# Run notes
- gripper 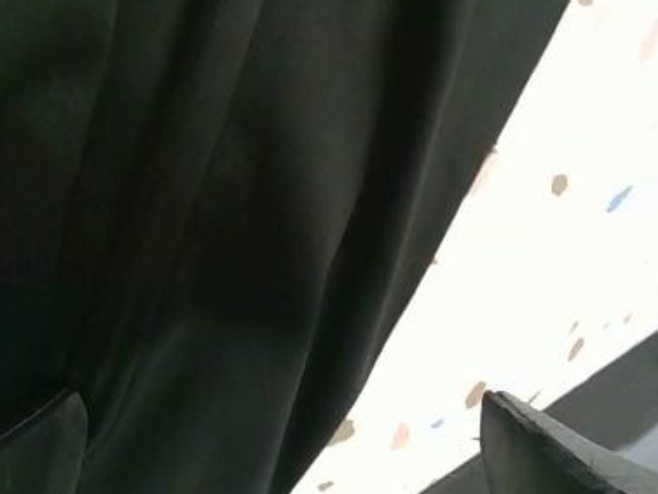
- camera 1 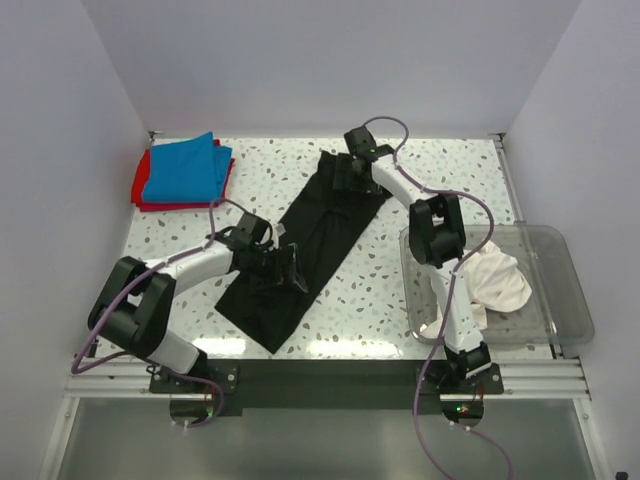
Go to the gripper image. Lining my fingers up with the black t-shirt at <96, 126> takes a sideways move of 1.2 in to the left.
